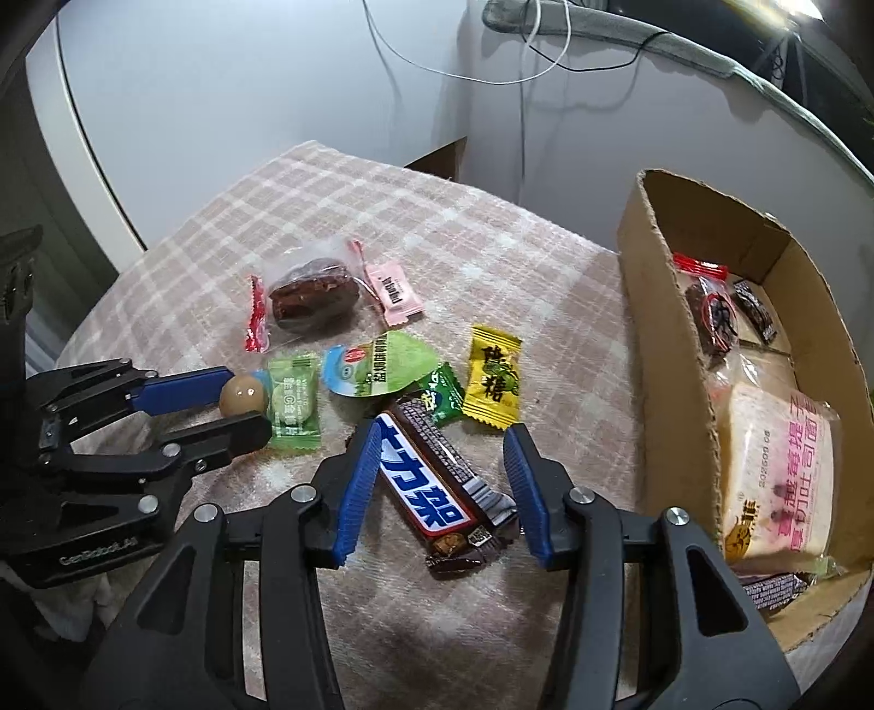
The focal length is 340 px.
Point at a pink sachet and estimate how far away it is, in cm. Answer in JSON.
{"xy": [392, 293], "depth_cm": 18.5}
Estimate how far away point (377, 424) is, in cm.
11.6
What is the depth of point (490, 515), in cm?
10.9
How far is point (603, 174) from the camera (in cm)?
49.9
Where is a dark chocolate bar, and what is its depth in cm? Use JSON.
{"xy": [437, 486], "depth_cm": 11.3}
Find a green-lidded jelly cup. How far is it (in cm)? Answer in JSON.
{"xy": [383, 364], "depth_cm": 14.3}
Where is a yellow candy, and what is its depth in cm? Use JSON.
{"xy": [492, 377], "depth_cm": 14.7}
